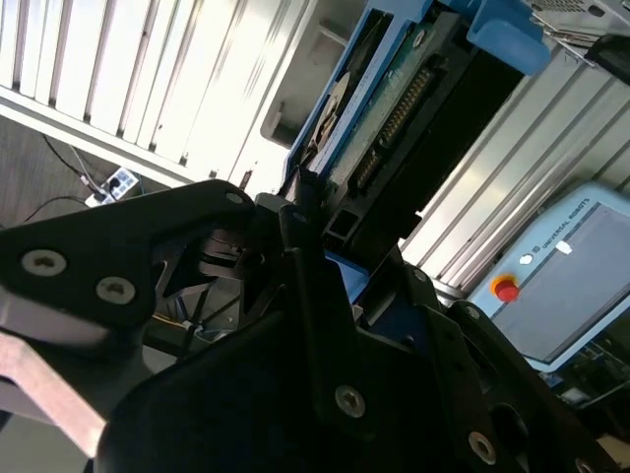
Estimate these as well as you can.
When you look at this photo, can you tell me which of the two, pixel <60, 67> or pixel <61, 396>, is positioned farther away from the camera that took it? Pixel <60, 67>.
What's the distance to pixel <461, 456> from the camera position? 6.5 cm.
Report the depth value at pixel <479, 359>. 10.7 cm.
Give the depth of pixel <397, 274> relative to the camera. 12.6 cm.
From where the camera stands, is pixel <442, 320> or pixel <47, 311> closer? Pixel <47, 311>.
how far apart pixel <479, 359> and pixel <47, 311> 10.2 cm.
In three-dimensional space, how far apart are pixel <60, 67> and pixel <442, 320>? 50.7 cm.
